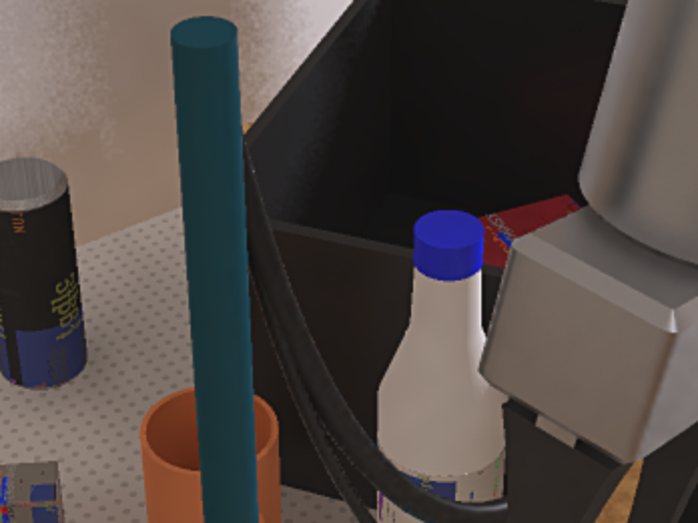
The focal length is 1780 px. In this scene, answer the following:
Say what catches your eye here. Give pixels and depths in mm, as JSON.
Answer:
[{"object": "bottle", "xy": [442, 439], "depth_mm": 803}]

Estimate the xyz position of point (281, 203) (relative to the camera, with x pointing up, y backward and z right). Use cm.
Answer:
(3.3, -101.0, -3.8)

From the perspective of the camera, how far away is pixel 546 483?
50.8 cm

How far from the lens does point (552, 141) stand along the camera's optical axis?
114.3cm

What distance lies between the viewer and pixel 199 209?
470 millimetres

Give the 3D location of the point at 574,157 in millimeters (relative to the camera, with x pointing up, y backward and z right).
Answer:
(66, -1144, 143)

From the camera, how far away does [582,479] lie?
49.8cm

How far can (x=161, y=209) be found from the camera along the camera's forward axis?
1426 mm

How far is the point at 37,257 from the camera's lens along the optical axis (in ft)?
3.244

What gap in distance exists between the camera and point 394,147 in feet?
3.902

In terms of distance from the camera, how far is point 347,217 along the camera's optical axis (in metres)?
1.134
